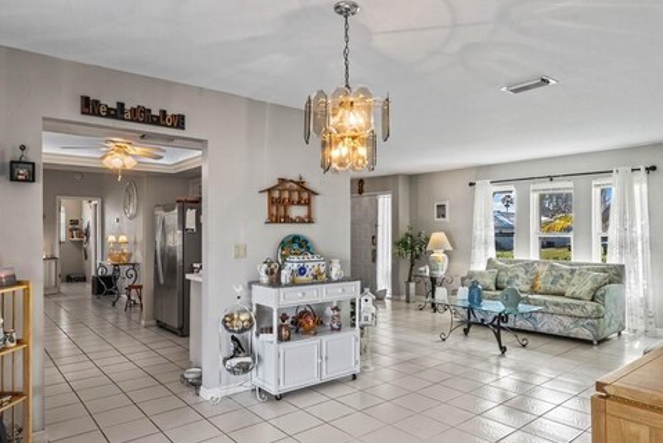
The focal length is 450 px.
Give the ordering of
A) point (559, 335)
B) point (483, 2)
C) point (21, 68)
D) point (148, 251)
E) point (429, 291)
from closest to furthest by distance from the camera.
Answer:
point (483, 2)
point (21, 68)
point (559, 335)
point (148, 251)
point (429, 291)

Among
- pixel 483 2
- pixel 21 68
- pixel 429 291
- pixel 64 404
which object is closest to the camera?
pixel 483 2

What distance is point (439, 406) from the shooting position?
11.3 feet

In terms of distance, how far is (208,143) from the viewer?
147 inches

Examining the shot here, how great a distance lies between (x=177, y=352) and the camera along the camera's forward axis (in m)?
5.11

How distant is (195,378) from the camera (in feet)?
12.9

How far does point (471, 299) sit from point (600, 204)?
2.67m

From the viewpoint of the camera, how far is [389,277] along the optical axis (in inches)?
354

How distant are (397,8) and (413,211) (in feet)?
21.8

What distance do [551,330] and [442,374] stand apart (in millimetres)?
2240

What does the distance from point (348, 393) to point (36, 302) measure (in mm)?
2400

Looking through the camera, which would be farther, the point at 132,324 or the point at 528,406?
the point at 132,324

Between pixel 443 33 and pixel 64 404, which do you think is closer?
pixel 443 33

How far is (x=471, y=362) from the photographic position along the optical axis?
4.62 m

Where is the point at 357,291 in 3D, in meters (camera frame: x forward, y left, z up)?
(4.17, -0.25, -0.66)

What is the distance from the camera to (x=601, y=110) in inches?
168

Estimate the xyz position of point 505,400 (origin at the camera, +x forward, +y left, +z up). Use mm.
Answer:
(3541, -1427, -1467)

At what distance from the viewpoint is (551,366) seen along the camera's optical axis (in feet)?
14.7

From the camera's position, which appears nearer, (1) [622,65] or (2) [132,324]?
(1) [622,65]

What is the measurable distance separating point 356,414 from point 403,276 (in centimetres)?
565

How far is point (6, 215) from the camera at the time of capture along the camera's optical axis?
9.33 feet

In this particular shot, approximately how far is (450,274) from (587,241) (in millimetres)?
2360

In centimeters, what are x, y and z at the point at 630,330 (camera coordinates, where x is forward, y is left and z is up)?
(584, -402, -146)
